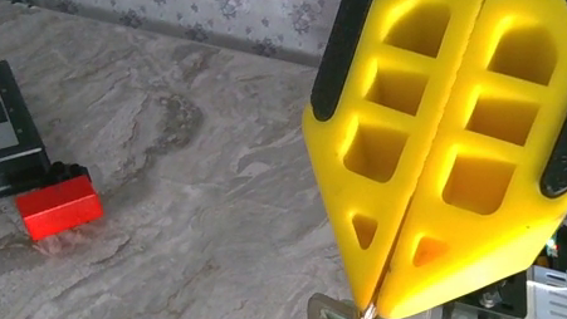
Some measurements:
Of the marble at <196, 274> and the small red block at <64, 205>, how many sit further left in the photo than the small red block at <64, 205>: none or one?
=> none
To centre the marble by trimming the frame, which side should I trim, right or left?
=> right
Cropping away the lower part of the picture bit by bit, which of the small red block at <64, 205> or the marble is the last to remain?
=> the small red block
